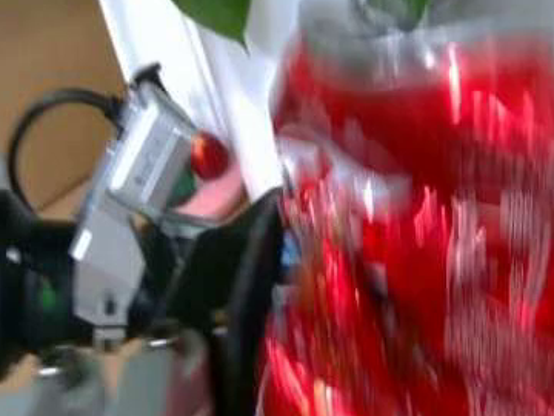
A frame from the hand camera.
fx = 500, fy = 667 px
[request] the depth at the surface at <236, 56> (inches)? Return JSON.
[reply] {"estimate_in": 27.7}
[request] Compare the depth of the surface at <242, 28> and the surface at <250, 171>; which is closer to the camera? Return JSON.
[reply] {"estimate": "surface at <242, 28>"}
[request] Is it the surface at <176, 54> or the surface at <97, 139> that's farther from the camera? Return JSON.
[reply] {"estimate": "surface at <97, 139>"}
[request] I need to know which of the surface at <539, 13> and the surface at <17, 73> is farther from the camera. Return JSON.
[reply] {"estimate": "surface at <17, 73>"}
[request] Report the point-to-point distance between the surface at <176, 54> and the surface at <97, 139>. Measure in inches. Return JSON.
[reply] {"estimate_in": 11.9}
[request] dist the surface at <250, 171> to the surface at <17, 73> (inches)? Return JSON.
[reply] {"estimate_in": 22.8}
